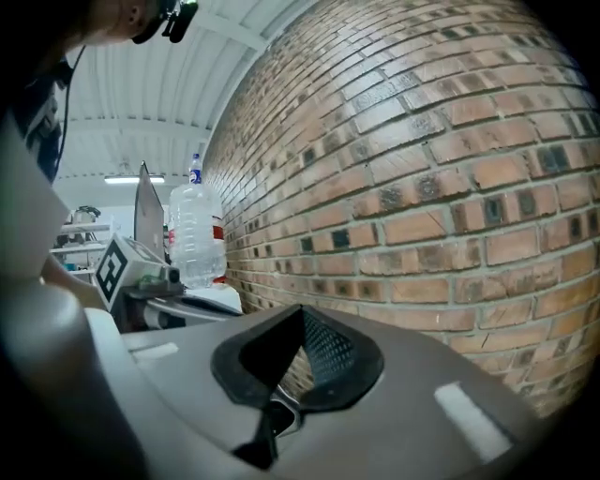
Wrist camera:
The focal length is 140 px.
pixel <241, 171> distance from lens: 27 in
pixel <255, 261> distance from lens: 25 in
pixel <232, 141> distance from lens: 32 in
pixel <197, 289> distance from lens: 19 in
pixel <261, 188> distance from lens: 22 in
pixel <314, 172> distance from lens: 14 in
